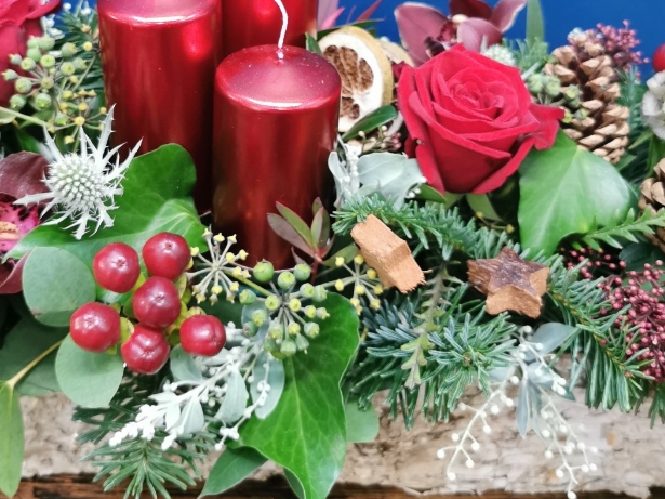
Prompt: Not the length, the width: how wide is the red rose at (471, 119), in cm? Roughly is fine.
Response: 6

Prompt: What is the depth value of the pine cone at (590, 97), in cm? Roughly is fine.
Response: 50

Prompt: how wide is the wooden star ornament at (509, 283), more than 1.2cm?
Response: yes

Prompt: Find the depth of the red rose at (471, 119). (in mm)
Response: 450

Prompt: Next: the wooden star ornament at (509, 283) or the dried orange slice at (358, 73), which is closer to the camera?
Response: wooden star ornament

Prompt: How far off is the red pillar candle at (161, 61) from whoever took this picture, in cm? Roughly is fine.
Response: 45

